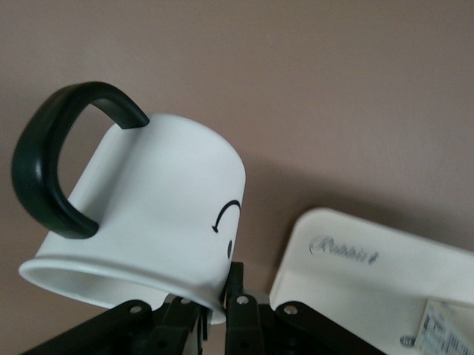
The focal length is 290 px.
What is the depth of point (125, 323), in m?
0.103
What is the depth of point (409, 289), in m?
0.360
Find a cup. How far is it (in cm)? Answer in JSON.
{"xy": [144, 229], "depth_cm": 10.9}
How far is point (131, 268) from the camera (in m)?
0.100
